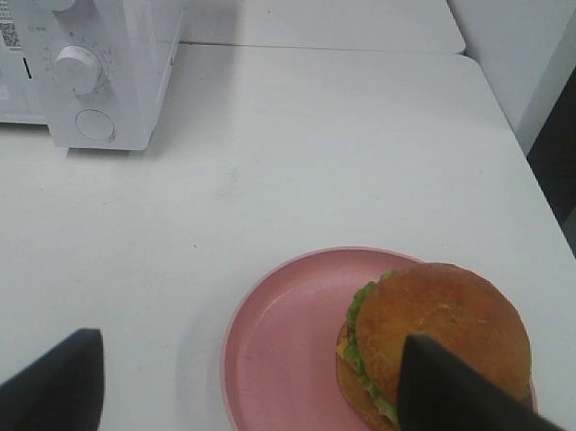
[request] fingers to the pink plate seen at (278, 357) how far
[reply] Roughly 27.5cm.
